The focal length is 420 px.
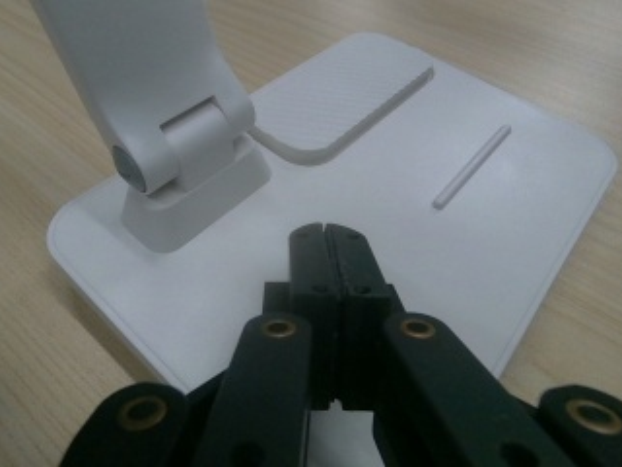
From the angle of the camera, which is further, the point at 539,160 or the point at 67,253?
the point at 539,160

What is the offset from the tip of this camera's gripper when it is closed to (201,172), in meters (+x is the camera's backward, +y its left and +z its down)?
(-0.002, 0.032, -0.025)

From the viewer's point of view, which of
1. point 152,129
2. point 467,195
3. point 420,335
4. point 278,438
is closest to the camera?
point 278,438

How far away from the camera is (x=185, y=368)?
0.099 meters

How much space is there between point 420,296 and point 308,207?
0.140 feet

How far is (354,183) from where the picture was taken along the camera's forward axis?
0.457 ft

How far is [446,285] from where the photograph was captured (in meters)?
0.120

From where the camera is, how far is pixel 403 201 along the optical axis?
13.7 cm

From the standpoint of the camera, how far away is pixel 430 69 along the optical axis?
0.175 m

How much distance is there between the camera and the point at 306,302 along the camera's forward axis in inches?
3.03

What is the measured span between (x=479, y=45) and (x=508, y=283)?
0.171 metres

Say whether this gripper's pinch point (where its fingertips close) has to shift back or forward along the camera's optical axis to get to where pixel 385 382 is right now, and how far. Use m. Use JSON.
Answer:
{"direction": "back", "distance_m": 0.043}

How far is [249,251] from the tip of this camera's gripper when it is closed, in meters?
0.021

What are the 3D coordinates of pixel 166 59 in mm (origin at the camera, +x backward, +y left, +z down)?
(-100, 35, -42)

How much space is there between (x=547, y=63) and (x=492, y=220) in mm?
146

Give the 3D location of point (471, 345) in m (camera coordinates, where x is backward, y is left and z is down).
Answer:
(-0.110, -0.041, 0.029)

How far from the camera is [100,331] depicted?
0.118 meters

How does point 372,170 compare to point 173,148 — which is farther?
point 372,170

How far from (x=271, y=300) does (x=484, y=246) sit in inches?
2.97

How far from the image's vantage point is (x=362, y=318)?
7.6 cm

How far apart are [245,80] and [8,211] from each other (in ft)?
0.389

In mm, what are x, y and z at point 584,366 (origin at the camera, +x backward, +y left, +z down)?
(-124, -77, 38)

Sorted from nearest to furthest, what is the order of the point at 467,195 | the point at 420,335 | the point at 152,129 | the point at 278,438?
the point at 278,438 < the point at 420,335 < the point at 152,129 < the point at 467,195

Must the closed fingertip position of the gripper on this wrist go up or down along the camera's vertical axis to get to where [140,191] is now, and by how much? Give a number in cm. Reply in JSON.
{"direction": "up", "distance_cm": 1.9}

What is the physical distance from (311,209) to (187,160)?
42 mm

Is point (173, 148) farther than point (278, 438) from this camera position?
Yes

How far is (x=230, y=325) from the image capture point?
107 millimetres
